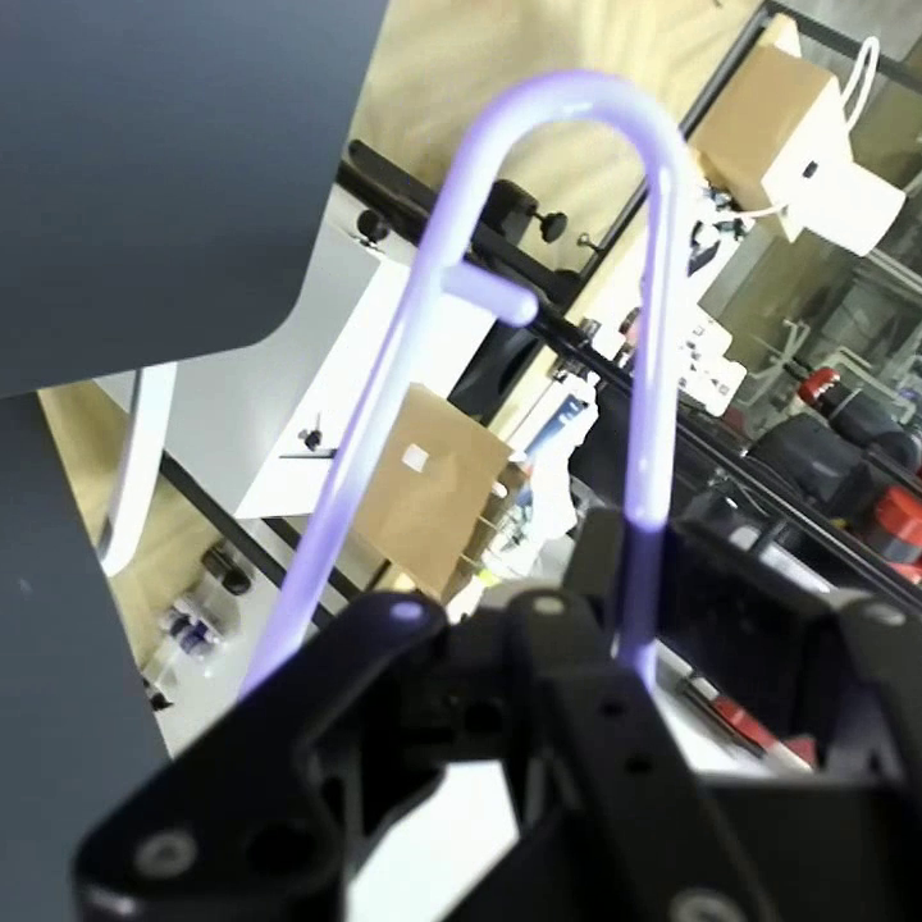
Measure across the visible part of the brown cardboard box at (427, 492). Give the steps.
Physical size ≈ 27.6 cm
Edges: (395, 565), (463, 413)
Apparent size = √((463 − 395)² + (565 − 413)²) = 167 px
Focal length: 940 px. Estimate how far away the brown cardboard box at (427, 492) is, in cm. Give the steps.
Depth = focal length × physical size ÷ apparent size = 940 × 27.6 ÷ 167 = 155.4 cm
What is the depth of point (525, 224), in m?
2.241
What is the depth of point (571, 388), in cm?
174.3
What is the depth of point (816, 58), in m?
3.591
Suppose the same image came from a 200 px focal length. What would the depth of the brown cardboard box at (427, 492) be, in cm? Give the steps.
Depth = focal length × physical size ÷ apparent size = 200 × 27.6 ÷ 167 = 33.1 cm
